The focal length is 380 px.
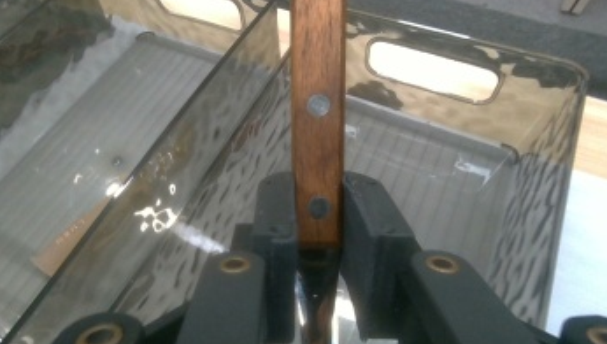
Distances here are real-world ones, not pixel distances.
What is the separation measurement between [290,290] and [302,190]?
22 mm

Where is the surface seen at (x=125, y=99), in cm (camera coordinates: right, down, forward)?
(-14.8, -6.0, 30.9)

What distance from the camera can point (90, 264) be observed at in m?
0.174

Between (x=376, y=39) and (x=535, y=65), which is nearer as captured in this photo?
(x=535, y=65)

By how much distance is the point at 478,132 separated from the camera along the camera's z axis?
0.275 meters

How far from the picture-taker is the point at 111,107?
305mm

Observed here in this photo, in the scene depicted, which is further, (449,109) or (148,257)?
(449,109)

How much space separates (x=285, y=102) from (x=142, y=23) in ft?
0.626

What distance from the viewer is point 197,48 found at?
339 millimetres

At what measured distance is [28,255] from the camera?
241 millimetres

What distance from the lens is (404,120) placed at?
0.291 m

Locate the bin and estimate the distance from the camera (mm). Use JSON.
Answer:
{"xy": [527, 64], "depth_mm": 219}

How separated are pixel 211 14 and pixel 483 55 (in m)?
0.201

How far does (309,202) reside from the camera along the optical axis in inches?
3.36

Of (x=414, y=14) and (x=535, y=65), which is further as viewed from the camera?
(x=414, y=14)

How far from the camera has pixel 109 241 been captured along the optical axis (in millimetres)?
182

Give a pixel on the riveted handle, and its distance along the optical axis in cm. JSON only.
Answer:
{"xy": [316, 99], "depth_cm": 8.3}

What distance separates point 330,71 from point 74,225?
23.9 centimetres

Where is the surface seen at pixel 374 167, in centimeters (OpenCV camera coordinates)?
(4.9, -0.3, 27.1)
